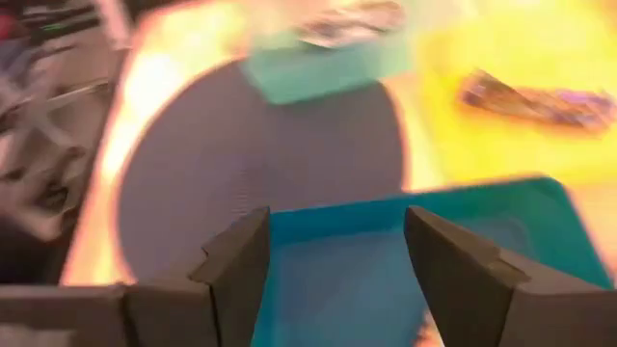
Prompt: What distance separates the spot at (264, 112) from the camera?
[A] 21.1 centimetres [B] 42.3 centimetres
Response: [B] 42.3 centimetres

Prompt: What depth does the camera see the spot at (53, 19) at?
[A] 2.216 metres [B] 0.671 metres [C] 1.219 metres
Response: [B] 0.671 metres

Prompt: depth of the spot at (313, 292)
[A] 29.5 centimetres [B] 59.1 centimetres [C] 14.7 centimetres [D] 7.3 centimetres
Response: [A] 29.5 centimetres

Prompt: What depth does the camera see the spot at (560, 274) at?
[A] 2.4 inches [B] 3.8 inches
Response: [A] 2.4 inches

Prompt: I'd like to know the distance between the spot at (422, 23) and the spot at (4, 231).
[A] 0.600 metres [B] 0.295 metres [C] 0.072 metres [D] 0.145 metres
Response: [A] 0.600 metres

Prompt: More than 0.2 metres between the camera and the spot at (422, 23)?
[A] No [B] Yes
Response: [B] Yes

